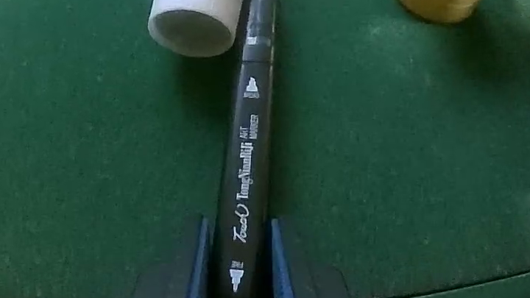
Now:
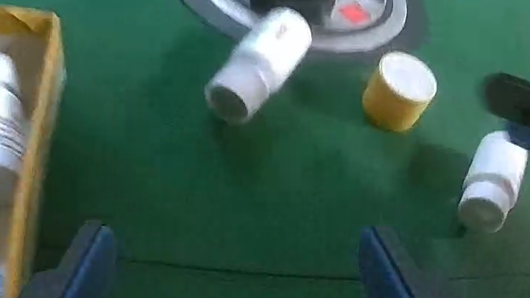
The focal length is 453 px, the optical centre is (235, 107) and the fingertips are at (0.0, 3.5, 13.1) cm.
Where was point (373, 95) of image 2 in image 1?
out of view
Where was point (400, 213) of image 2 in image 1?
[478, 161]
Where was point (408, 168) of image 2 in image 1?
[478, 83]
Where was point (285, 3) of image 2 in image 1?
out of view
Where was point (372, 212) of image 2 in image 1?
[435, 167]
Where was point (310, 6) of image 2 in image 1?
out of view
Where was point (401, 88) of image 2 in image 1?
out of view
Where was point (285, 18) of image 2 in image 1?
out of view
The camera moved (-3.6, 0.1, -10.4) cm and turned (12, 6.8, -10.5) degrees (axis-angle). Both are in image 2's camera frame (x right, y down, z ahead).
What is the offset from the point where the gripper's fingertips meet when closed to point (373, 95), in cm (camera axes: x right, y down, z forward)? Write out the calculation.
Match in image 1: out of view, so can't triangulate
Estimated depth ≈ 27.5 cm
Right of the camera ≈ 8.6 cm
Down from the camera ≈ -0.8 cm
Offset = (right, down, depth) − fingertips = (8.6, -0.8, 27.5) − (0.0, 3.5, 13.1) = (8.6, -4.3, 14.4) cm
Is that point where the fingertips would close? no
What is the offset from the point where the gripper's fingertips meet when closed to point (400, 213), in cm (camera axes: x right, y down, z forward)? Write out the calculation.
Match in image 1: (478, 161)
Lens distortion: noticeable, but triangulation still works here
Corrected for the turn = (478, 161) rotated by (-12, -6.8, 10.5) degrees = (402, 295)
Parallax in y = 295 − 213 = 82 px
Pixels from centre = 295 − 107 = 188 px
Depth = (focal length × move down − pixels from centre × move ahead) ÷ parallax = (453 × 0.1 − 188 × (-10.4)) ÷ 82 = (45.3 − (-1955.2)) ÷ 82 = 2000.5 ÷ 82 = 24.4 cm
Right of the camera ≈ 9.6 cm
Down from the camera ≈ 6.2 cm
Offset = (right, down, depth) − fingertips = (9.6, 6.2, 24.4) − (0.0, 3.5, 13.1) = (9.6, 2.7, 11.3) cm
Is that point where the fingertips would close? no
